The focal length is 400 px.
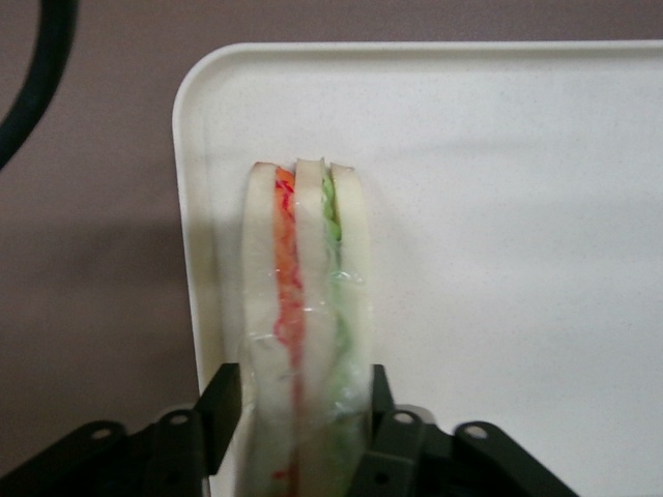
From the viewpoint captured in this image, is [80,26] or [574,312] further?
[574,312]

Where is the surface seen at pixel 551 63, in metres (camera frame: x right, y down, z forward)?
(0.101, -0.088, 0.185)

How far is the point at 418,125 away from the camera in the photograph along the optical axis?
7.38 inches

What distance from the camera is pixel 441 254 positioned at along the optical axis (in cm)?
20.0

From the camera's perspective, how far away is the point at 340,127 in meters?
0.186

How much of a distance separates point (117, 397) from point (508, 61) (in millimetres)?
255

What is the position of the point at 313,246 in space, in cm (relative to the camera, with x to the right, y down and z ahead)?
(-0.8, -0.3, 14.8)

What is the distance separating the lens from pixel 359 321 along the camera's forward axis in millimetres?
144

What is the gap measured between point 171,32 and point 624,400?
0.298 m

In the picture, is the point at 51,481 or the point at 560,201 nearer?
the point at 51,481

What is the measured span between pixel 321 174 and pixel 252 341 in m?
0.076

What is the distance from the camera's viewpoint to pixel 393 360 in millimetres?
211

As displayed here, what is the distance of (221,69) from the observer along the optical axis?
0.177 meters

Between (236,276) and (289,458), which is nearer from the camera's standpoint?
(289,458)

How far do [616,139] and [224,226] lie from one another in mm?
194

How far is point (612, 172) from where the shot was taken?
0.197 m

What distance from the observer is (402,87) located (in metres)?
0.184
